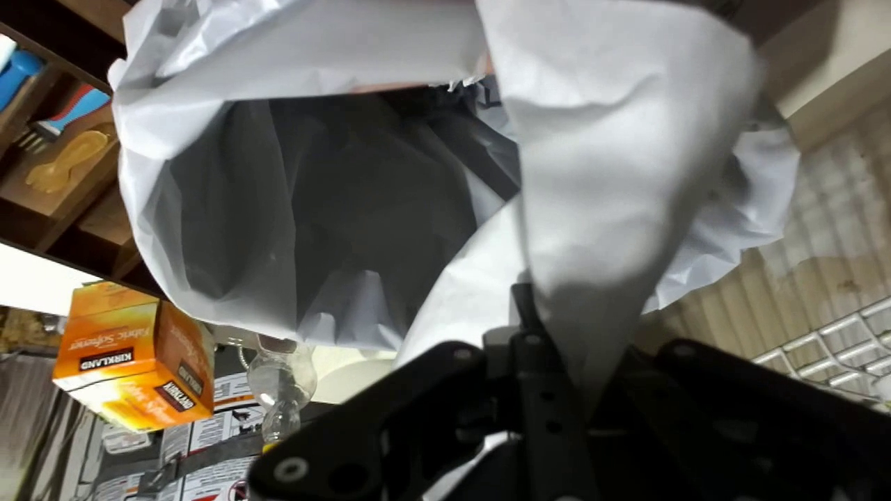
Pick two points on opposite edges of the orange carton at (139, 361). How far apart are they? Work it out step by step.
Physical size ≈ 19.0 cm
Edge pixels: (62, 335), (214, 387)
Size in pixels = √((214 - 62)² + (387 - 335)²) = 161 px
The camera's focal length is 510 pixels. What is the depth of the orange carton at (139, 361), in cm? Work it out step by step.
Distance = focal length · physical size / size in pixels = 510 · 19.0 / 161 = 60.2 cm
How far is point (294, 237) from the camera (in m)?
0.264
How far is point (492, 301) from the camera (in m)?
0.165
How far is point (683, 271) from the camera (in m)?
0.306
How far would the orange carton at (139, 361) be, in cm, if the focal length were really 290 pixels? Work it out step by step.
Distance = focal length · physical size / size in pixels = 290 · 19.0 / 161 = 34.2 cm
